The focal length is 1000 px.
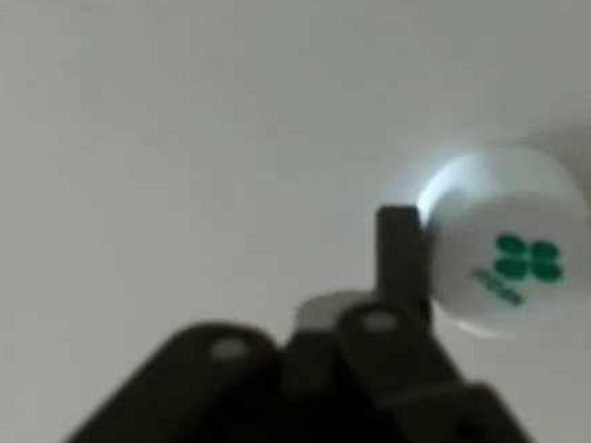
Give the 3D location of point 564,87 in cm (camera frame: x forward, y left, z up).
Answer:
(16.5, -4.5, 2.3)

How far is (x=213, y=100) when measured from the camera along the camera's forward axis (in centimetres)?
16.6

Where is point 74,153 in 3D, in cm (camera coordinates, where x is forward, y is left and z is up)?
(17.2, 3.7, 1.2)

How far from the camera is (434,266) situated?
164 millimetres

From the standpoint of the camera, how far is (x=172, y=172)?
0.173 metres

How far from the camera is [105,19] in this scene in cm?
16.0

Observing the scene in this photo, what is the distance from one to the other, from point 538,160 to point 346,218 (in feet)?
0.116

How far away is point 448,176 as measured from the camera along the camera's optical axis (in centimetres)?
16.7

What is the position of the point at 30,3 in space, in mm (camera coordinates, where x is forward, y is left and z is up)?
(159, 41, 34)

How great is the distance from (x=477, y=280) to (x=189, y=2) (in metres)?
0.065

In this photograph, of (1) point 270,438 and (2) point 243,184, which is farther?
(2) point 243,184

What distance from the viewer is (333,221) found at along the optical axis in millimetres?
178

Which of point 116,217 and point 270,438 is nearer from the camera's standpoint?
point 270,438

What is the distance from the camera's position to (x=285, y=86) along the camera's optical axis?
0.165 m

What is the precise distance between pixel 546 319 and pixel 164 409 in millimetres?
82

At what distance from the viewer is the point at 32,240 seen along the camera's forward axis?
18.0cm

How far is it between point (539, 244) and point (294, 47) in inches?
2.04

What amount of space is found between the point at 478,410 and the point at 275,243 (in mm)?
85

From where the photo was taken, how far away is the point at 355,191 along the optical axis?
0.175m

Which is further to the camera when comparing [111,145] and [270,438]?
[111,145]

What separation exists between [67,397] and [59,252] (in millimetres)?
32
